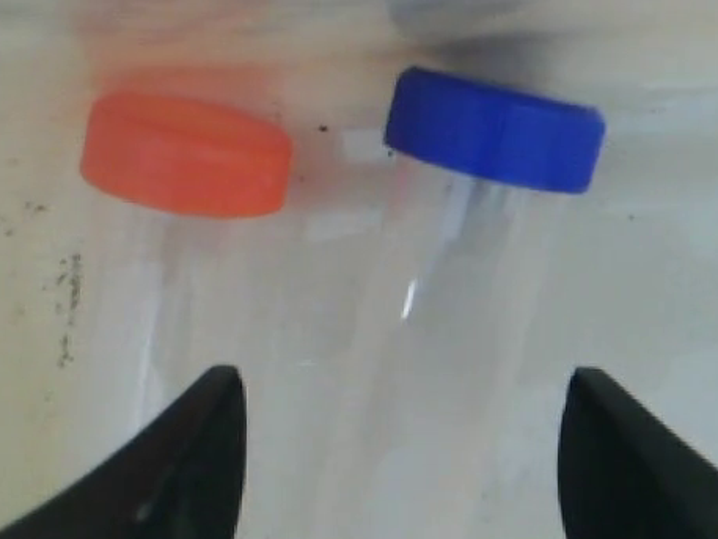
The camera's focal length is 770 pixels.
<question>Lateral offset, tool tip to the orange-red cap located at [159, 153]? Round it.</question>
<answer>0.04 meters to the left.</answer>
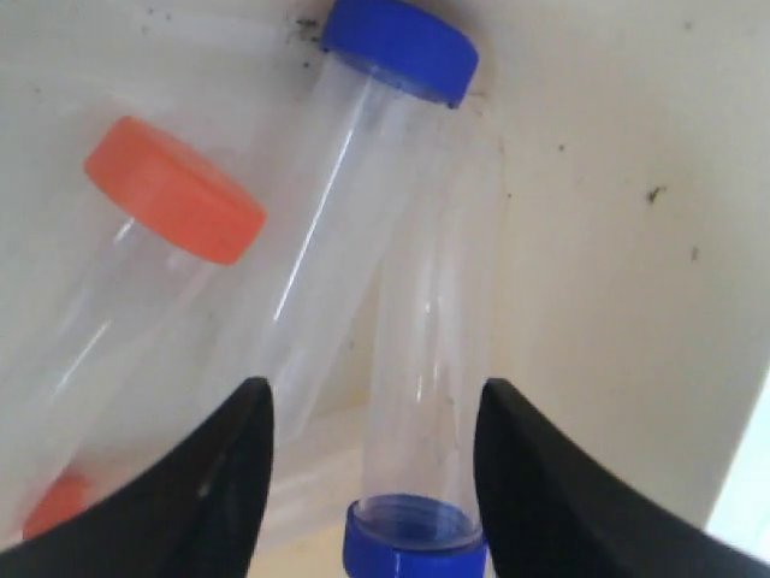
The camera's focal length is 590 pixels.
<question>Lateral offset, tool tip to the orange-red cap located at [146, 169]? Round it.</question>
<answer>0.04 meters to the left.</answer>
